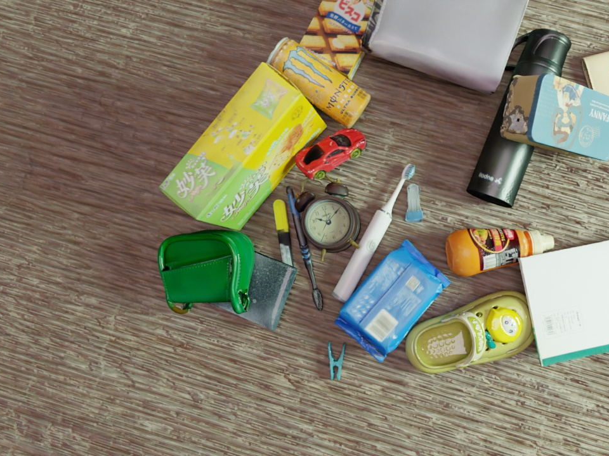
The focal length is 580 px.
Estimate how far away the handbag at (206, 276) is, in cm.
82.4
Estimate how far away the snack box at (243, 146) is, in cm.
78.7
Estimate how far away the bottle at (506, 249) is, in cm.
81.0
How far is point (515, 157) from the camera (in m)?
0.783
